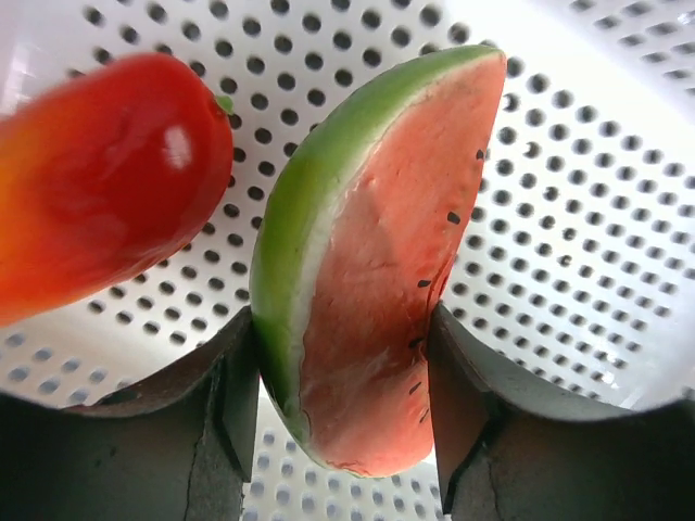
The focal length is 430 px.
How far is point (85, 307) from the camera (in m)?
0.175
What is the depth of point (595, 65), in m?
0.155
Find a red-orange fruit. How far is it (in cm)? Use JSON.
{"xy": [98, 173], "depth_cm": 11.7}
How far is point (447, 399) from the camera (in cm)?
11.0
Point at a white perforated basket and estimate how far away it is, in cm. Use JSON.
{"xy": [564, 217], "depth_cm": 17.8}
